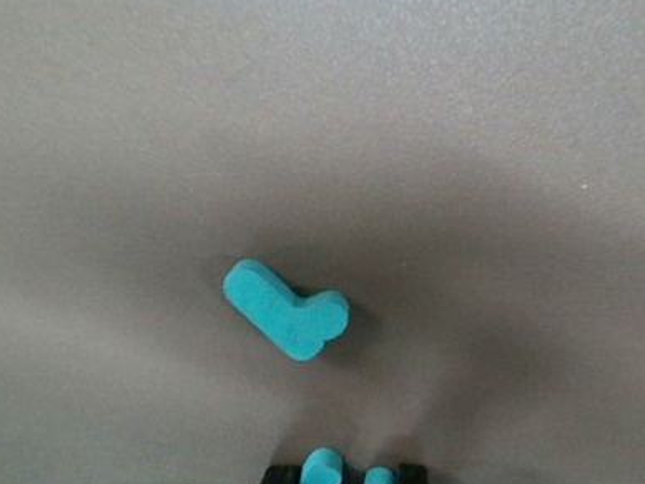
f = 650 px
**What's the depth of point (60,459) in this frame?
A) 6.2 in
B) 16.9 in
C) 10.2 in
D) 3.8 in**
A) 6.2 in

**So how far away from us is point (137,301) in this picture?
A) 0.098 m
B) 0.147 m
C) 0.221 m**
B) 0.147 m

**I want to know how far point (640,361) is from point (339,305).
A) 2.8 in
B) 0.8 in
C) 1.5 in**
A) 2.8 in

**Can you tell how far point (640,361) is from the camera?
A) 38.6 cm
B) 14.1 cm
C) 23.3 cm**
B) 14.1 cm

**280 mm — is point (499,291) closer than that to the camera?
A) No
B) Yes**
B) Yes

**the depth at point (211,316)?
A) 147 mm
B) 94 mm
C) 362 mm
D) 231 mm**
A) 147 mm

